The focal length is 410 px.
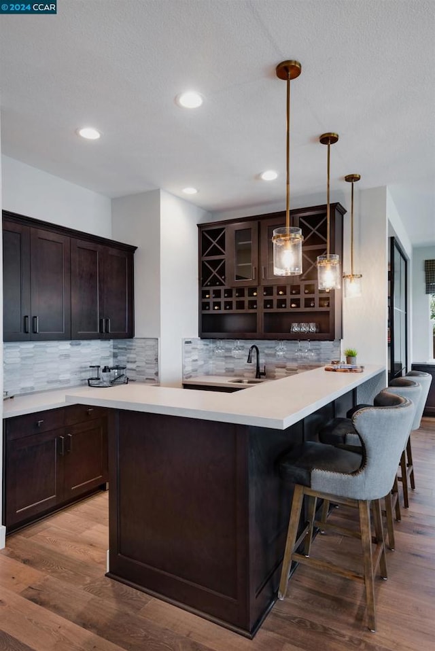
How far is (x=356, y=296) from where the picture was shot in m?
3.93

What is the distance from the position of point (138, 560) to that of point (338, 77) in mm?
2978

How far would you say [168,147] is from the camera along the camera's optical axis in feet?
10.9

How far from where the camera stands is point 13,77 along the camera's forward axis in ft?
7.77

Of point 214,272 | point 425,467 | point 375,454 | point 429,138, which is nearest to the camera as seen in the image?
point 375,454

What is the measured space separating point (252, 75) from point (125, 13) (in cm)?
78

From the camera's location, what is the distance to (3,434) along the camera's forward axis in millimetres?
2775

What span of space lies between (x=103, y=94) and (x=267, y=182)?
199cm

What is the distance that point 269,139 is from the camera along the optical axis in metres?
3.16

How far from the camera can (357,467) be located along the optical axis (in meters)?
2.08

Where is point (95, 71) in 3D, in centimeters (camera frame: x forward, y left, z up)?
(231, 69, 145)

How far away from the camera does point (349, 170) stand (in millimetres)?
3812

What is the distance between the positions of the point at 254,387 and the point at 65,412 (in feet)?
5.32

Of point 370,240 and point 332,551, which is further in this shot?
point 370,240

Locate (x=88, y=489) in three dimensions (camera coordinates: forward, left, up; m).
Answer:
(3.42, 1.09, -1.38)

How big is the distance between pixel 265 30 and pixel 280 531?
2.62 m

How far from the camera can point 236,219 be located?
4.70 meters

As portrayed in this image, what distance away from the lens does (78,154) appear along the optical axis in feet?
11.3

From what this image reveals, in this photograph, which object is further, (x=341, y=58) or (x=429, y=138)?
(x=429, y=138)

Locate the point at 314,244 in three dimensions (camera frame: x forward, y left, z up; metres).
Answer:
(4.55, -1.09, 0.91)

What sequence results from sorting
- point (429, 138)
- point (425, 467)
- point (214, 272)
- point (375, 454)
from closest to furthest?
point (375, 454), point (429, 138), point (425, 467), point (214, 272)

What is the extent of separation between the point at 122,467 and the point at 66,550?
2.86ft

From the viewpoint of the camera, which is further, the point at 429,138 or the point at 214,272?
the point at 214,272
